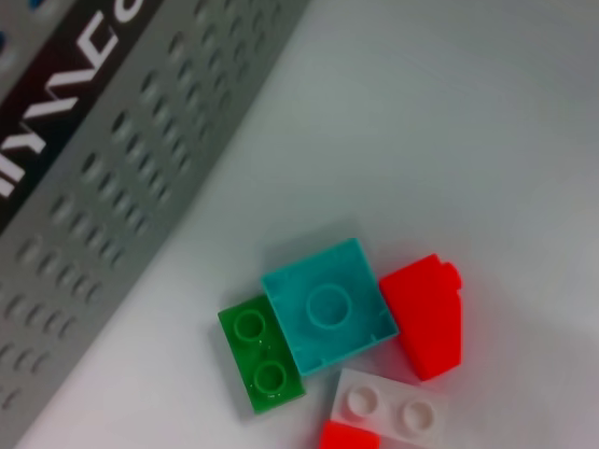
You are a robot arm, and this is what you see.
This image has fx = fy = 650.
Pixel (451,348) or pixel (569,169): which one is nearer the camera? Pixel (451,348).
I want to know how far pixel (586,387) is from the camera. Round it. 8 inches.
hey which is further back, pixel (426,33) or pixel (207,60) Pixel (426,33).
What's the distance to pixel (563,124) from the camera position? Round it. 8 inches.
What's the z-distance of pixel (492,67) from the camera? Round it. 9 inches.
